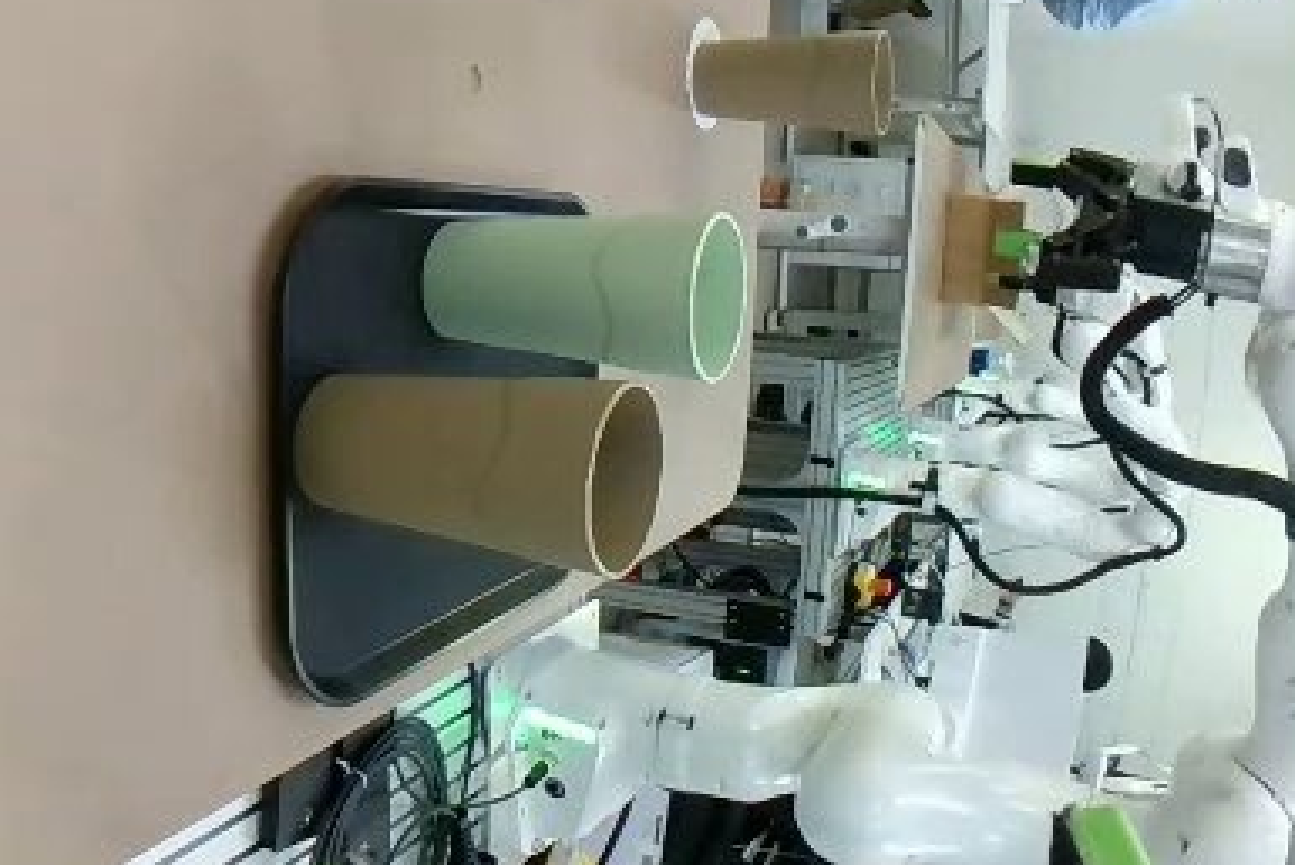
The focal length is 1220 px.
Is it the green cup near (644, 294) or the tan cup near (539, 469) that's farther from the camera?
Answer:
The green cup is the farther one.
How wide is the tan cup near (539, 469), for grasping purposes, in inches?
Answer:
Best guess: 2.8 inches.
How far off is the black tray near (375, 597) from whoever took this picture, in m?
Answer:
It's roughly 0.640 meters from the lens.
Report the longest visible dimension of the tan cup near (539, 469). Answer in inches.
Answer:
Best guess, 6.8 inches.
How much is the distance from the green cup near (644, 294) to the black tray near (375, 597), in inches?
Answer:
Close to 8.5 inches.
